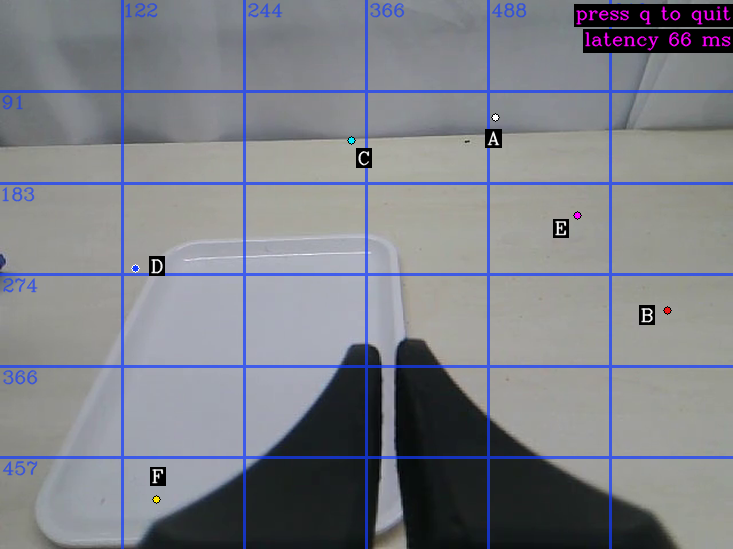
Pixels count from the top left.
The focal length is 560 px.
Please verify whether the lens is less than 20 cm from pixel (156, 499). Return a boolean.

False

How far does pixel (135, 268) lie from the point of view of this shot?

Looks like 45.7 cm.

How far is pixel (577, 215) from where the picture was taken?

Approximately 49.0 cm.

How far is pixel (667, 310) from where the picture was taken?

I'd say 38.6 cm.

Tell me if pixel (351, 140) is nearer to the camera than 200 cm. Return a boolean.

True

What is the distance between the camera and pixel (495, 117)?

I'd estimate 63.5 cm.

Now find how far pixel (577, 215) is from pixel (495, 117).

Estimated: 19.2 cm.

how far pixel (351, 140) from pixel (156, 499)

The distance is about 45.3 cm.

